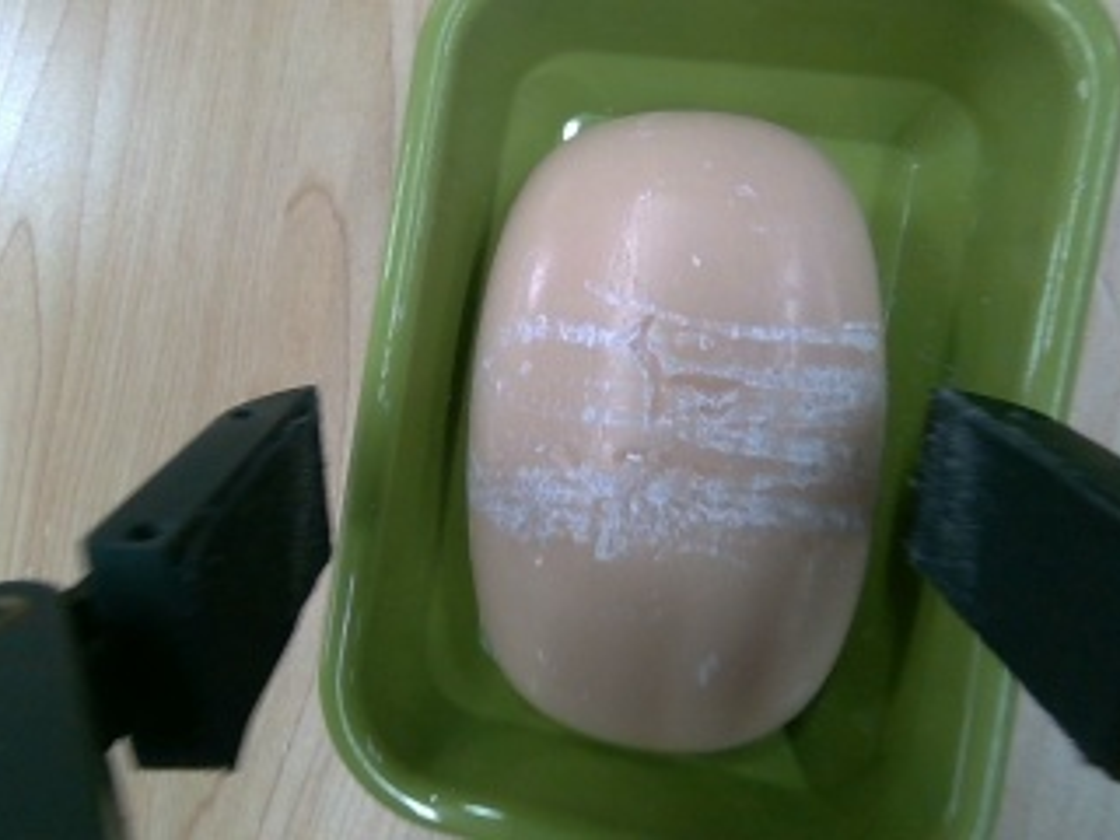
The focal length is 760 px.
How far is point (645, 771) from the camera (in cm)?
11.6
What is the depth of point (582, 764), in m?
0.116
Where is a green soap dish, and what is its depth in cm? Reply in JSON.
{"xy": [953, 96], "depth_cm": 10.8}
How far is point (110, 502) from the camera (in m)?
0.154
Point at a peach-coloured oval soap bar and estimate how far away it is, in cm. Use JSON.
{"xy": [680, 383], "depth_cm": 9.7}
